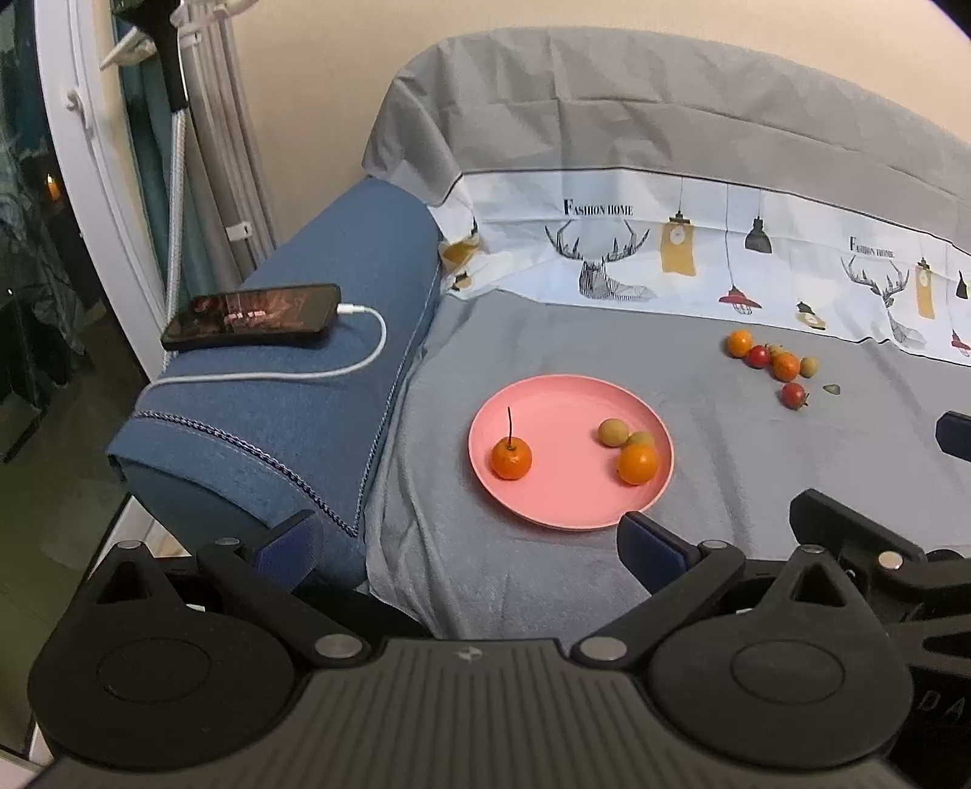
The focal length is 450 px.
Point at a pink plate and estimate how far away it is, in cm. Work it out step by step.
Pixel: (546, 418)
Opposite edges: (468, 453), (673, 453)
Size in pixels = 673 - 468 = 205 px
Real size ≈ 20.0 cm
Depth = focal length · real size / size in pixels = 450 · 20.0 / 205 = 43.9 cm
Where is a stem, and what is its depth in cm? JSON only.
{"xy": [509, 440], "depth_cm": 41.1}
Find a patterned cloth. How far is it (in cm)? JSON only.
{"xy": [697, 255], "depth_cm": 70.2}
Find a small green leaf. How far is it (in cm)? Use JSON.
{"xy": [832, 388], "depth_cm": 48.1}
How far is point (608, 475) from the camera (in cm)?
41.5
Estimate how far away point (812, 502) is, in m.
0.108
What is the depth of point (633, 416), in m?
0.458
